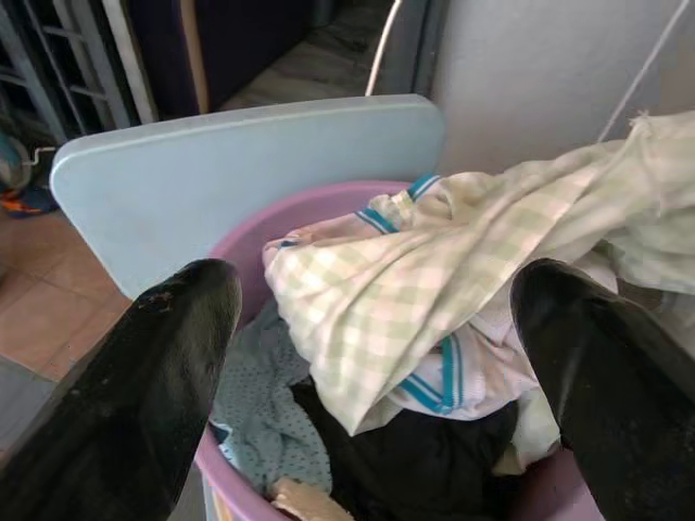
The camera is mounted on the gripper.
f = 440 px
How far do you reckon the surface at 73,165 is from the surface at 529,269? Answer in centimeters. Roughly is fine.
About 37 centimeters.
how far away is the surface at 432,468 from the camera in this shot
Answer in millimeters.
About 316 millimeters.
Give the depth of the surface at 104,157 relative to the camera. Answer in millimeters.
About 356 millimeters.
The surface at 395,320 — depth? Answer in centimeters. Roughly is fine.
About 29 centimeters.
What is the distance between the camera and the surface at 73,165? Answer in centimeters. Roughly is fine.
About 35 centimeters.
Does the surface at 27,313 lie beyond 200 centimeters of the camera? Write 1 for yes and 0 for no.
0
